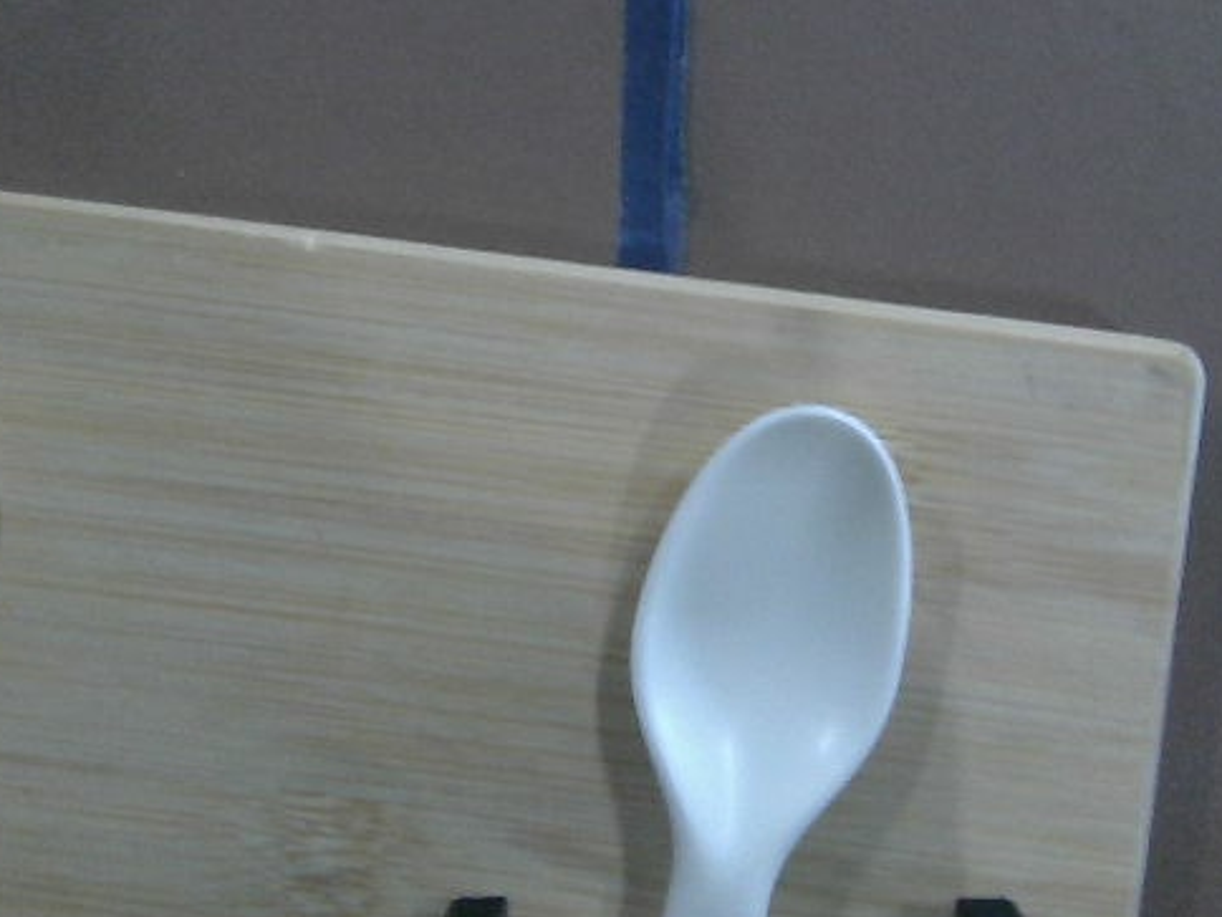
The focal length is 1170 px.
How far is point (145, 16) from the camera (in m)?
0.179
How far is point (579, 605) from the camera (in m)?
0.162
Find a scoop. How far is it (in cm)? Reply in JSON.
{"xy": [776, 607], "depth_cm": 15.1}
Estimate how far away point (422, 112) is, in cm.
17.7
